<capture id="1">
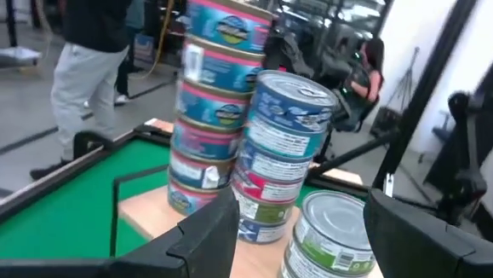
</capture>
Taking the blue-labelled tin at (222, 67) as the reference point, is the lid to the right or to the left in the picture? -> right
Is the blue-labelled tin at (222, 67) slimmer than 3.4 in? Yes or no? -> yes
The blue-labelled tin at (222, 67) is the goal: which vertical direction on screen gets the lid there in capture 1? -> up
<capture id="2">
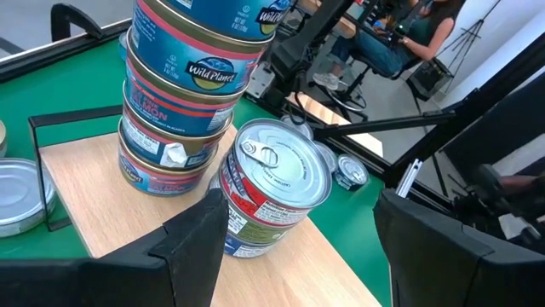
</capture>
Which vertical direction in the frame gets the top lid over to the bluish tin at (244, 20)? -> up
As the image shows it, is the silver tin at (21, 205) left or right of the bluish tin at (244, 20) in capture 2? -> left
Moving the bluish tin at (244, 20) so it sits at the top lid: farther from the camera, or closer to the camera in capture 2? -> farther
